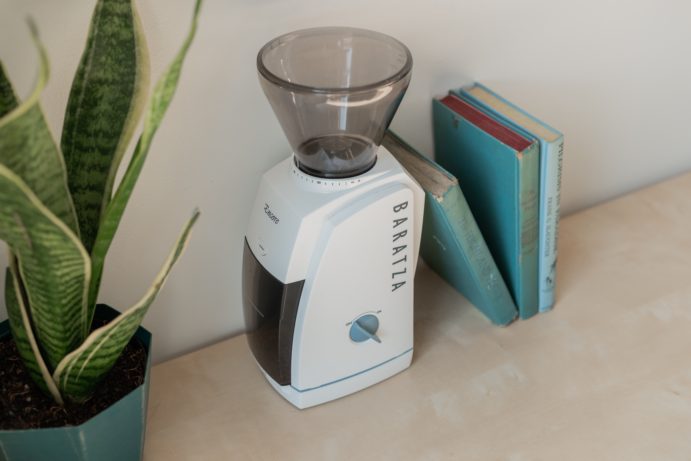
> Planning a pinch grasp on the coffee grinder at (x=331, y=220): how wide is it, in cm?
Around 15.3 cm.
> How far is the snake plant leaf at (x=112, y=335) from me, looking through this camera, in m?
Around 0.599 m.
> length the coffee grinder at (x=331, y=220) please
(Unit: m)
Around 0.339 m.
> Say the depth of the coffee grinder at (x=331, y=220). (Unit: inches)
Around 26.8 in.
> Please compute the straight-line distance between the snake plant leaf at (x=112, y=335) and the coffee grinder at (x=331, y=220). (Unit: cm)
Around 20.6 cm.
